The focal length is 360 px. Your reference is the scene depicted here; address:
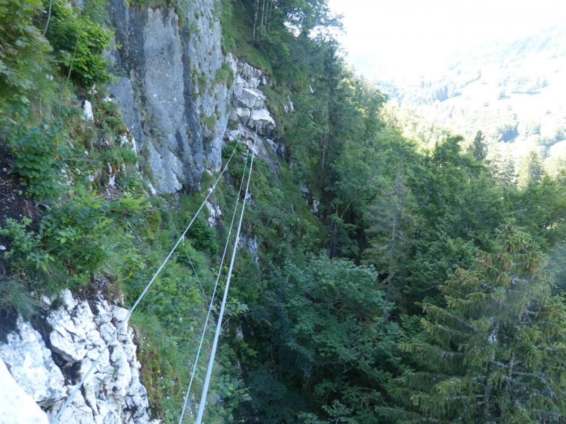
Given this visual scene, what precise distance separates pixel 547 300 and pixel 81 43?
10841 millimetres

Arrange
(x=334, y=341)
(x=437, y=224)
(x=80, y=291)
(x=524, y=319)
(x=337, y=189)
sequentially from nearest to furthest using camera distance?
1. (x=80, y=291)
2. (x=524, y=319)
3. (x=334, y=341)
4. (x=437, y=224)
5. (x=337, y=189)

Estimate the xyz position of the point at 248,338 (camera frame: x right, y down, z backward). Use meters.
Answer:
(-1.22, 4.46, -12.67)

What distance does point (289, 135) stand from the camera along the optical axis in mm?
20812

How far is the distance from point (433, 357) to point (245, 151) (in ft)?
38.2

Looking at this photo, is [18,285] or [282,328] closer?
[18,285]

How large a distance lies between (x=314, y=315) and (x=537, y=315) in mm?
6436

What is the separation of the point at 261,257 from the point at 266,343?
146 inches

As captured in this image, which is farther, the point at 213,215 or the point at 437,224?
the point at 437,224

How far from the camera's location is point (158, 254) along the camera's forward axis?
7.18 m

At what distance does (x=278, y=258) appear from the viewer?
16.0 m

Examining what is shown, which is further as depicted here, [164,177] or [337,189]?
[337,189]

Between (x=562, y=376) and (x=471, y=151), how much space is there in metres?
36.1

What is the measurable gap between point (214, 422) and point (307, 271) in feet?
24.2

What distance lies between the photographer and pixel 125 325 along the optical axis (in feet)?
13.7

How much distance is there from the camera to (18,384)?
268 cm

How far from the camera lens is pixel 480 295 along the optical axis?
8.77 meters

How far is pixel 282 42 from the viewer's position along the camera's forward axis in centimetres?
2150

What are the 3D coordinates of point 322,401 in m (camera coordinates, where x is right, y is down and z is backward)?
(1.38, 6.62, -12.64)

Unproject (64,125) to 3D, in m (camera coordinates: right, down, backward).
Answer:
(-3.17, -1.25, -5.23)

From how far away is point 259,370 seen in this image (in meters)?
12.0

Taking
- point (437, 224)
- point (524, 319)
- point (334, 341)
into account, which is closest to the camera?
point (524, 319)

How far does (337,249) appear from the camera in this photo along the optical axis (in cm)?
2169
